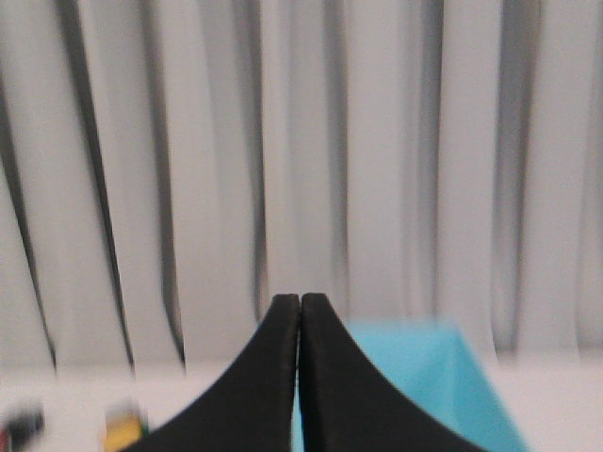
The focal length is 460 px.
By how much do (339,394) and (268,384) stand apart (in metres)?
0.011

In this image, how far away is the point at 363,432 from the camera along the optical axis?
0.199 feet

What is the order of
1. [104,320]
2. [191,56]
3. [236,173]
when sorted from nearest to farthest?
[191,56] < [236,173] < [104,320]

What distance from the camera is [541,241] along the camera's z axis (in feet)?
2.074

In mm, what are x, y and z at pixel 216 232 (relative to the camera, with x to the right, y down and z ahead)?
(-113, 23, 639)

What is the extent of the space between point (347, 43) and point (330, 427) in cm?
59.2

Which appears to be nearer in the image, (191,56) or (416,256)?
(191,56)

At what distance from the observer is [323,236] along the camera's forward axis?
0.658 metres

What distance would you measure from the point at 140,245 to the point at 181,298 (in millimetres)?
96

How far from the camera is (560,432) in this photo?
0.520 m

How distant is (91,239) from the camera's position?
2.148 ft

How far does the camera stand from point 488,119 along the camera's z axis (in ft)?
1.941

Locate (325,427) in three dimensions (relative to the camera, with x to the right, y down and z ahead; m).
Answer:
(0.004, 0.029, 0.063)

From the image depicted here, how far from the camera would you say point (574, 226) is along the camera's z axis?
620 millimetres

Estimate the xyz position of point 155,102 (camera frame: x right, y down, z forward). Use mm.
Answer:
(-192, -152, 627)

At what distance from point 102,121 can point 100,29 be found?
11.0 centimetres

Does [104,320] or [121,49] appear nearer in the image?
[121,49]

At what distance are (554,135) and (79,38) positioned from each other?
624mm

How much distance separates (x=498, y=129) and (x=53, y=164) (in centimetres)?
59.4

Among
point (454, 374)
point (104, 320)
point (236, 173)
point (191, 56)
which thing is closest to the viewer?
point (454, 374)

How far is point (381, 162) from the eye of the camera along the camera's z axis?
23.99 inches

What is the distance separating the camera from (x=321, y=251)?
2.174ft
